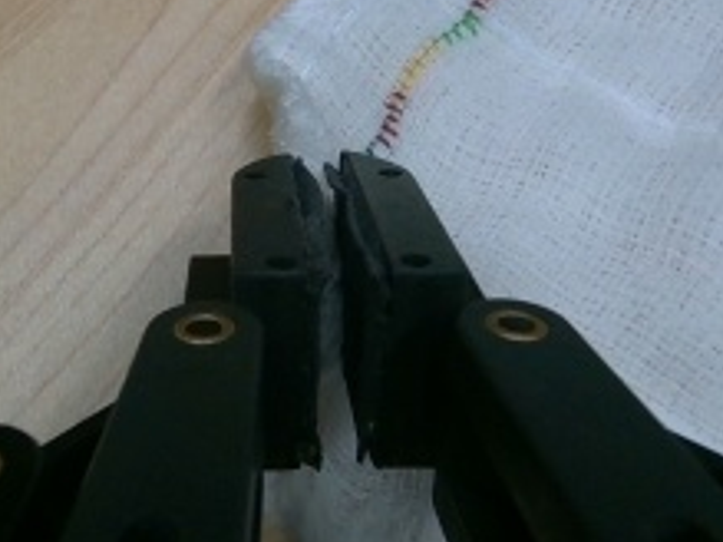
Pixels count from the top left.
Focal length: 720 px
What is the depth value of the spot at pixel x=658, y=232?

Depth: 11.1 cm.

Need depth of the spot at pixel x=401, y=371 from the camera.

The camera is 8.1 cm from the spot at pixel x=401, y=371.

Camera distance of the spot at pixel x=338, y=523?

About 8.7 cm.

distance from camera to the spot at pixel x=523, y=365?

It's roughly 7.0 cm from the lens.

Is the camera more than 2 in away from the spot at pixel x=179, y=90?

Yes.

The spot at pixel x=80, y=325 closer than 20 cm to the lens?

Yes.

